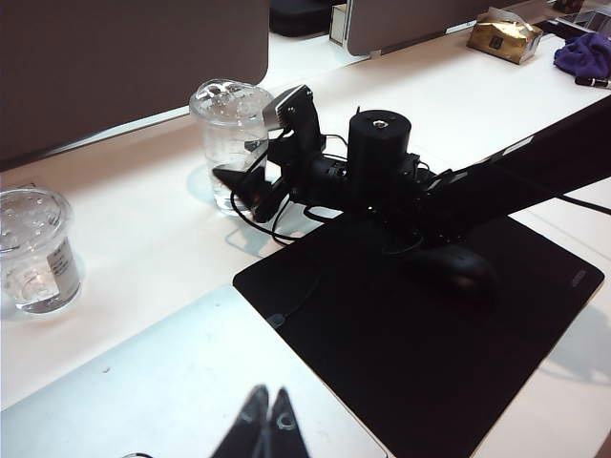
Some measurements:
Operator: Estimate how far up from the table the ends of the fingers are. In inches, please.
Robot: 11.5 inches
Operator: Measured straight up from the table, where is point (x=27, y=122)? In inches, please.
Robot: 2.6 inches
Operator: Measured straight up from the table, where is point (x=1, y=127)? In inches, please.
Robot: 2.8 inches
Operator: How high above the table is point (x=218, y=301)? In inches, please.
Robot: 0.8 inches
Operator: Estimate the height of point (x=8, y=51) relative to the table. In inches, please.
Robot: 6.4 inches
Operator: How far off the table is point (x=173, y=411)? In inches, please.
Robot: 0.7 inches
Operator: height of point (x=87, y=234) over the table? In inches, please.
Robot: 0.0 inches
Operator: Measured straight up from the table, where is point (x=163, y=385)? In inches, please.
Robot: 0.8 inches
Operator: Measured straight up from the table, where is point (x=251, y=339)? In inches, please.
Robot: 0.7 inches
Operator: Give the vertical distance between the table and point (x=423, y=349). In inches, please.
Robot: 0.0 inches
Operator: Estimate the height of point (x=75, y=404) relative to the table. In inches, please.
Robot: 0.8 inches
